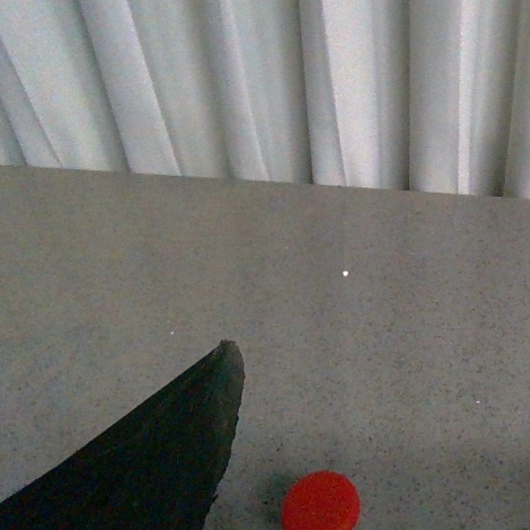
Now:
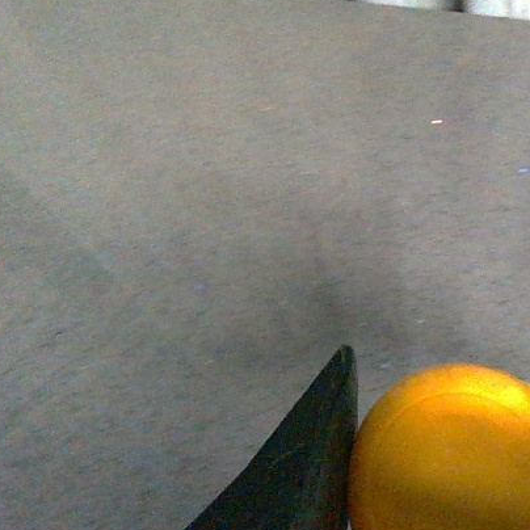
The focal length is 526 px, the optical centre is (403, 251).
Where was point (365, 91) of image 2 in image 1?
[235, 232]
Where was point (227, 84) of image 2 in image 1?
[126, 232]
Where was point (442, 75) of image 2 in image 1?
[293, 220]
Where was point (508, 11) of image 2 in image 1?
[341, 180]
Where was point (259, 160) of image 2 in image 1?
[147, 278]
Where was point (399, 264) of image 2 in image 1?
[251, 333]
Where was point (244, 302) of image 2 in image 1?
[128, 365]
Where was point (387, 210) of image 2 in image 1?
[245, 302]
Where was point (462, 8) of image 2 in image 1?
[311, 180]
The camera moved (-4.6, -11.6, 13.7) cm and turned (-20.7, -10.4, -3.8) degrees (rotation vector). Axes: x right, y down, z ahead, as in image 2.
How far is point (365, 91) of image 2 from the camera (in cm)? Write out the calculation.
Match in image 1: (235, 232)
Lens distortion: small
Corrected for the turn = (235, 232) rotated by (20.7, 10.4, 3.8) degrees = (335, 26)
Disparity in y = 26 - 91 = -65 px
Pixels from centre = 26 - 251 = -225 px
Depth = (focal length × move down - pixels from centre × move ahead) / disparity = (526 × (-11.6) - (-225) × 13.7) / (-65) = (-6101.6 - (-3082.5)) / (-65) = -3019.1 / (-65) = 46.4 cm
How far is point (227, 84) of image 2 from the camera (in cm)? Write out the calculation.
Match in image 1: (126, 232)
Lens distortion: small
Corrected for the turn = (126, 232) rotated by (20.7, 10.4, 3.8) degrees = (230, 23)
Disparity in y = 23 - 84 = -61 px
Pixels from centre = 23 - 251 = -228 px
Depth = (focal length × move down - pixels from centre × move ahead) / disparity = (526 × (-11.6) - (-228) × 13.7) / (-61) = (-6101.6 - (-3123.6)) / (-61) = -2978 / (-61) = 48.8 cm
